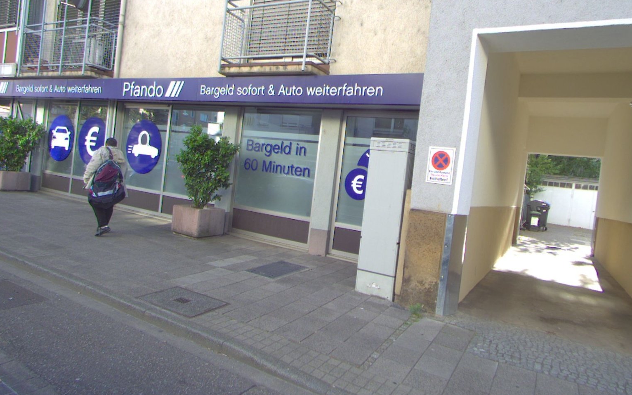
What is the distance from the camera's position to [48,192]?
1139cm

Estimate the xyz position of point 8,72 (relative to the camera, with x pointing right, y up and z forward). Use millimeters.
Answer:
(-8233, 3223, 11224)

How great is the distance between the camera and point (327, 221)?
22.7 ft

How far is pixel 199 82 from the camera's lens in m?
7.83

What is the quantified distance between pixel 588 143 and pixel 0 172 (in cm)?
1675

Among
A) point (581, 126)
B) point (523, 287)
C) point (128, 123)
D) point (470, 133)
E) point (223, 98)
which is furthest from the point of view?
point (581, 126)

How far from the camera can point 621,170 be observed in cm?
882

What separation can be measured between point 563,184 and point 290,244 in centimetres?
3102

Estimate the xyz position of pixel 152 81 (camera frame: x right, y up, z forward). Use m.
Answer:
(-3.37, 2.30, 8.52)

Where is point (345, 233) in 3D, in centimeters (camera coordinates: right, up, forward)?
(50, -59, 681)

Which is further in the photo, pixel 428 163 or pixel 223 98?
pixel 223 98

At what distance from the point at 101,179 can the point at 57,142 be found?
5875mm

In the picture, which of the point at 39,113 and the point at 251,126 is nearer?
the point at 251,126

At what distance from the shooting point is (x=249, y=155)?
8.24 metres

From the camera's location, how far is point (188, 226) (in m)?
7.32

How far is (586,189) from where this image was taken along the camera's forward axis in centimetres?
3018

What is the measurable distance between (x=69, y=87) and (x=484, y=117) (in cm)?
956

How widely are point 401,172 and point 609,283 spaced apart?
5939 mm

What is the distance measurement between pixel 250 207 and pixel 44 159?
7288 mm

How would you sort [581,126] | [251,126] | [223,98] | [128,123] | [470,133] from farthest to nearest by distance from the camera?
[581,126] → [128,123] → [251,126] → [223,98] → [470,133]

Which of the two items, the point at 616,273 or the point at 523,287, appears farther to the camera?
the point at 616,273

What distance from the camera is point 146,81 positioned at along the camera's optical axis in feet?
28.1

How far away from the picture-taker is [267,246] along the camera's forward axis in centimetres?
743
